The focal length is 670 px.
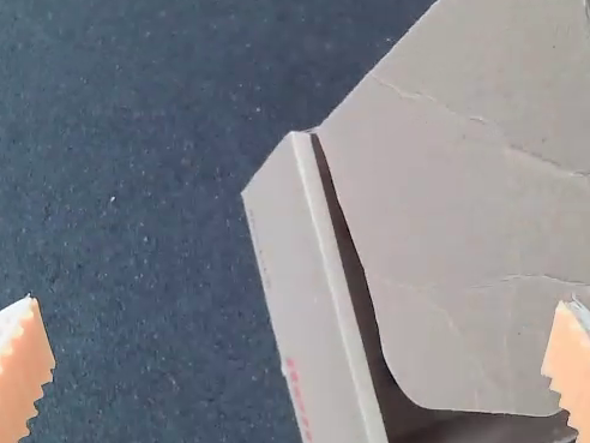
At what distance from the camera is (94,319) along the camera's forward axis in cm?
25.8

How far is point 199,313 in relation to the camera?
27.0 centimetres

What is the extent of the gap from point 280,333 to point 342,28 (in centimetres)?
15.1

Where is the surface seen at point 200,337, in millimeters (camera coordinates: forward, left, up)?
(268, 39, -48)

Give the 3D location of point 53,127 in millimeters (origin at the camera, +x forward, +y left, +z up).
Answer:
(267, 105, 40)

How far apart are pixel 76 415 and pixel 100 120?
0.126m

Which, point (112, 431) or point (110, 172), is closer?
point (112, 431)

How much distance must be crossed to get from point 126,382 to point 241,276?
67mm

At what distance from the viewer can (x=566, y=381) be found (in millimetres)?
115

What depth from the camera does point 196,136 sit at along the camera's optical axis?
0.932 feet

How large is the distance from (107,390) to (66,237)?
6.6 cm

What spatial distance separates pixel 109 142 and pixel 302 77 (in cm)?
9.4

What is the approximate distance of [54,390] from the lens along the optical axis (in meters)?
0.247

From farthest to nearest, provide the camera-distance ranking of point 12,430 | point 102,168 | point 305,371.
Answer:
1. point 102,168
2. point 305,371
3. point 12,430

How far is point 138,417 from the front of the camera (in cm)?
25.5

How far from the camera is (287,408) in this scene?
0.893ft

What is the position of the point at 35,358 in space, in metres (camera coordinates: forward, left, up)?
(0.119, 0.051, -0.027)

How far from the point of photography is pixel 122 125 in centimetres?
27.6

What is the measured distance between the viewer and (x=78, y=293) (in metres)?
0.258

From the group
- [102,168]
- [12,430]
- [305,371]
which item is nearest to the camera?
[12,430]

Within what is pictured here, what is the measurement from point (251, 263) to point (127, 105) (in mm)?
88

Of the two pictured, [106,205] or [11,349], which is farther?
[106,205]

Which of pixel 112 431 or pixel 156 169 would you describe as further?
pixel 156 169
